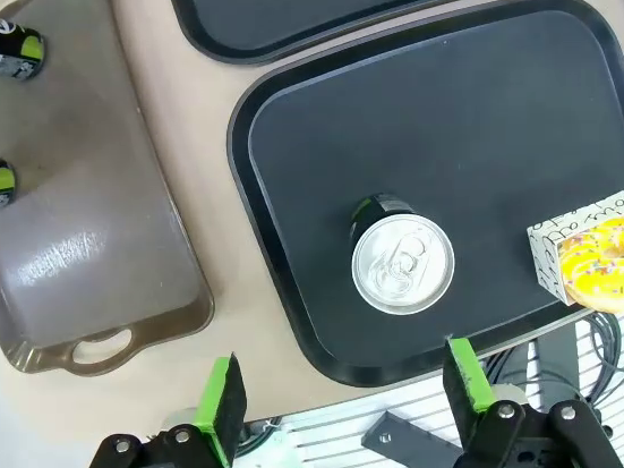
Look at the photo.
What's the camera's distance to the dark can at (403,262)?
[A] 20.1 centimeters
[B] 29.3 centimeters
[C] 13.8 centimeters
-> [A] 20.1 centimeters
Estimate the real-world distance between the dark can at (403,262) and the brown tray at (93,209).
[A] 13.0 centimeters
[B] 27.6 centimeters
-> [B] 27.6 centimeters
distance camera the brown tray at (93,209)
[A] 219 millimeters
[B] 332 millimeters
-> [B] 332 millimeters
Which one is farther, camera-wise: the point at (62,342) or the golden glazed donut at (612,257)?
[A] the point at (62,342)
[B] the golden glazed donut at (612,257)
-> [A] the point at (62,342)
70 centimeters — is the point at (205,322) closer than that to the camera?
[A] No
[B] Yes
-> [B] Yes
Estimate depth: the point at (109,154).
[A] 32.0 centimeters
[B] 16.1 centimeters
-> [A] 32.0 centimeters
